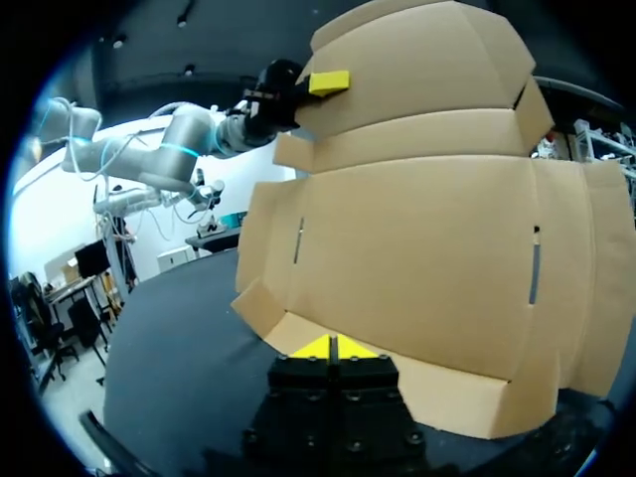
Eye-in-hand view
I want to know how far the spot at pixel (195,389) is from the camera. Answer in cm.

11 centimeters

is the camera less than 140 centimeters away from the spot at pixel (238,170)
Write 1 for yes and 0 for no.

0

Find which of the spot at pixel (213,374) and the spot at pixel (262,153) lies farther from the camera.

The spot at pixel (262,153)

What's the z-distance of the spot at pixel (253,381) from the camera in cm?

12 centimeters

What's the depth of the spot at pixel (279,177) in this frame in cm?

338 centimeters

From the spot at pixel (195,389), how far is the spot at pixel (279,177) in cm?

368 centimeters

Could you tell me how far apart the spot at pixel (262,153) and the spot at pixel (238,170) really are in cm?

56 centimeters

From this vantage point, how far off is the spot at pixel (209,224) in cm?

150 centimeters

